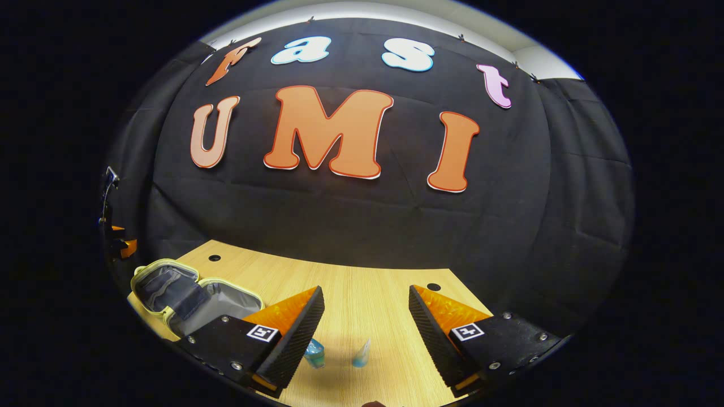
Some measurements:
The camera sees the table located at (350, 283) at a depth of 564 mm.
Pixel (326, 154) is at a depth of 500 mm.
Pixel (297, 157) is at a depth of 498 mm.
Pixel (312, 229) is at a depth of 593 mm.
From where the picture was taken, pixel (425, 91) is about 445 mm away.
